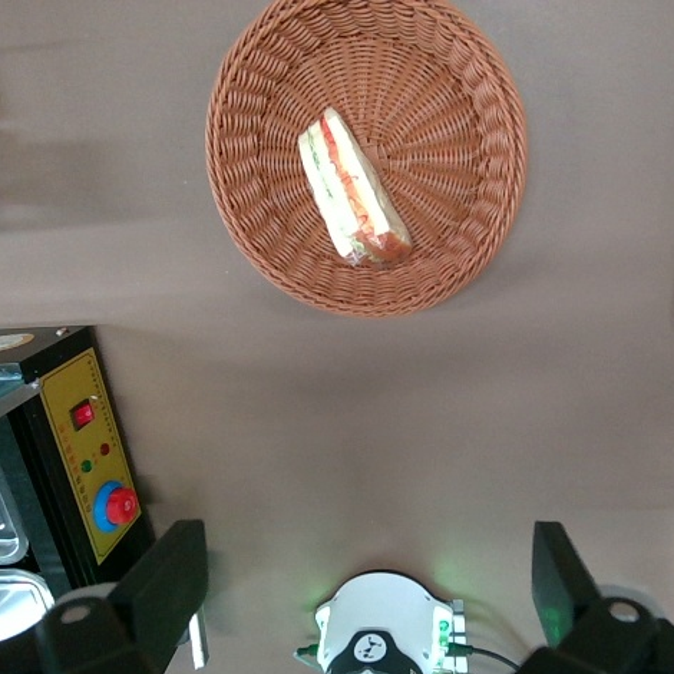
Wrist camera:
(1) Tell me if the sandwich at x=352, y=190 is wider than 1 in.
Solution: Yes.
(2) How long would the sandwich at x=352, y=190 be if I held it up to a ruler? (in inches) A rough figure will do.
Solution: I'd put the sandwich at x=352, y=190 at 6 in.
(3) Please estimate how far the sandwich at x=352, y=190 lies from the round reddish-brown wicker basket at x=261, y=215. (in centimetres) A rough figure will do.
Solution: About 13 cm apart.
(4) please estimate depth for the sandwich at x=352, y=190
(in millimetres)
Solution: Looks like 480 mm.
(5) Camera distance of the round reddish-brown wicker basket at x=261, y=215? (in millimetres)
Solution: About 564 mm from the camera.
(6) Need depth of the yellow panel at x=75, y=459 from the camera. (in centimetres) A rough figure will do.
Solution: The camera is 59 cm from the yellow panel at x=75, y=459.
